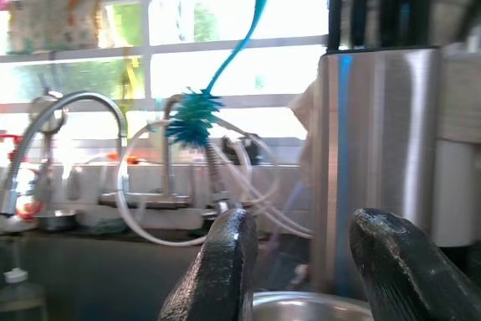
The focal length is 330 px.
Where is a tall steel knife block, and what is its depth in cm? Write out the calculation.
Pixel: (376, 96)
Edges: (312, 169), (433, 174)
Size in pixels = √((433 - 312)² + (174 - 169)²) = 121 px
True size ≈ 10.8 cm
Depth = focal length × true size / size in pixels = 330 × 10.8 / 121 = 29.5 cm
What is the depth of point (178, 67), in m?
0.653
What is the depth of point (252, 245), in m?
0.085
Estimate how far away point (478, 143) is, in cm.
42.7
